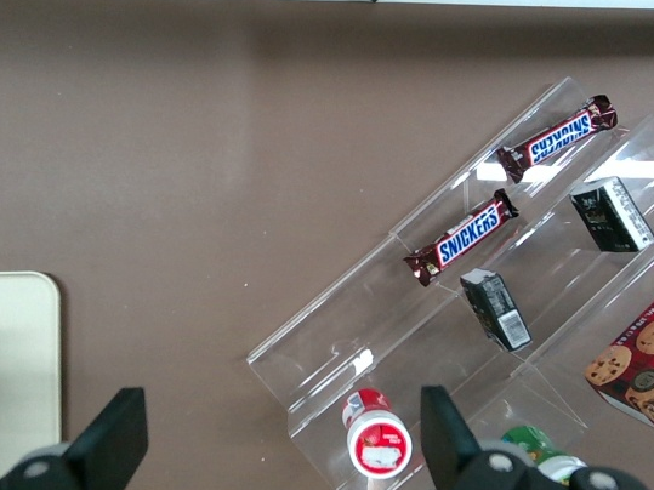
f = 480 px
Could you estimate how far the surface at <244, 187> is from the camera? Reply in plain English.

59.5 cm, roughly.

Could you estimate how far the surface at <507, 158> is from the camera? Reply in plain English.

57.0 cm, roughly.

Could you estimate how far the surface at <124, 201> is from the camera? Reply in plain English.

58.6 cm, roughly.

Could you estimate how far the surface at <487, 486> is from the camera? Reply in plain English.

9.5 cm, roughly.

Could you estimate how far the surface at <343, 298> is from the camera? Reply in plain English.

59.9 cm, roughly.

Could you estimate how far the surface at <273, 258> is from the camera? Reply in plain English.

59.8 cm, roughly.

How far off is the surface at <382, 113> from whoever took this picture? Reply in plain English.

60.7 cm, roughly.

